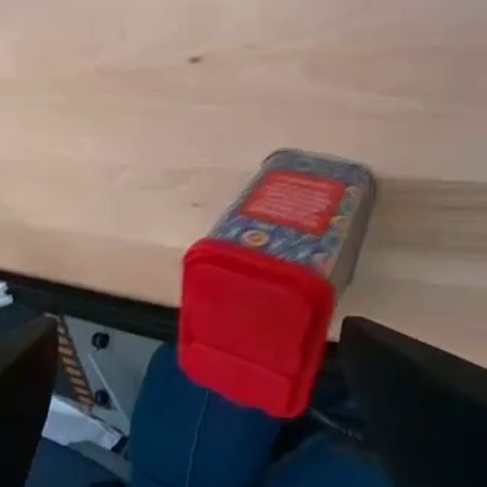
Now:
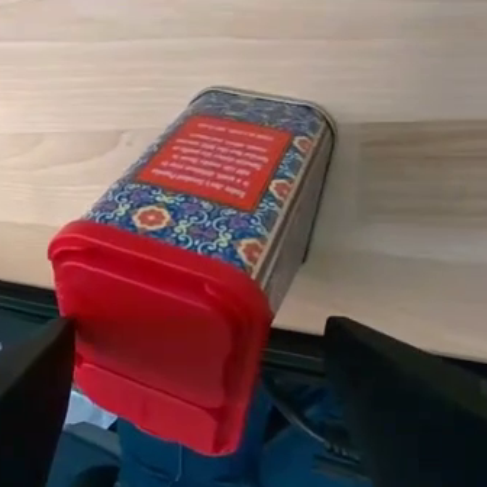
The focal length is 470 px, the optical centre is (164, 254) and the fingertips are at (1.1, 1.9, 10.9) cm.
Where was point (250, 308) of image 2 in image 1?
[324, 299]
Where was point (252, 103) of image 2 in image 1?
[315, 162]
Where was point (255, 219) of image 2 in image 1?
[324, 241]
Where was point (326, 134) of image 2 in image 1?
[370, 185]
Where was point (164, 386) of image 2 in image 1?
[255, 357]
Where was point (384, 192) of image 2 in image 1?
[412, 230]
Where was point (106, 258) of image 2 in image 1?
[227, 262]
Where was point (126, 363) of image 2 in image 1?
[228, 340]
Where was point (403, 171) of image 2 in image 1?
[427, 216]
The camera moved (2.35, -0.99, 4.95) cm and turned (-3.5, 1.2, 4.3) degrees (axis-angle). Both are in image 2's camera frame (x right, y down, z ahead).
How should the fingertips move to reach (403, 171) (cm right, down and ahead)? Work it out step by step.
Match in image 1: (427, 216)
Lens distortion: small
Corrected for the turn = (427, 216) rotated by (3.5, -1.2, -4.3) degrees = (412, 168)
Parallax in x = 412 − 403 = 9 px, too small to triangulate
Depth by eye ≈ 13.9 cm
Right of the camera = (x − centre x) × depth / focal length = (403 − 164) × 13.9 / 470 = 7.1 cm
Down from the camera = (y − centre y) × depth / focal length = (171 − 254) × 13.9 / 470 = -2.5 cm
Offset = (right, down, depth) − fingertips = (7.1, -2.5, 13.9) − (1.1, 1.9, 10.9) = (6.0, -4.4, 3.0) cm
Between the fingers? no
